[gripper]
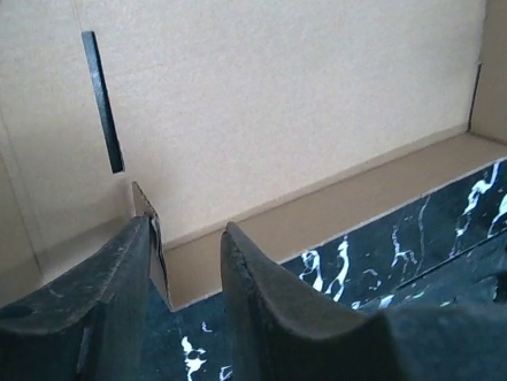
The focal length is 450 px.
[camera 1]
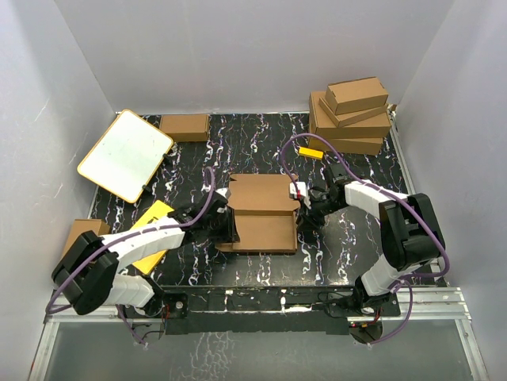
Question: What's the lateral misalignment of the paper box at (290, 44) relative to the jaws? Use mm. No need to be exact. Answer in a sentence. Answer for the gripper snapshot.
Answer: Laterally, the paper box at (290, 44) lies away from the gripper tips by 41 millimetres right.

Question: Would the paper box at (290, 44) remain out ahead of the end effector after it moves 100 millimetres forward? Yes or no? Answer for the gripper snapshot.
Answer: no

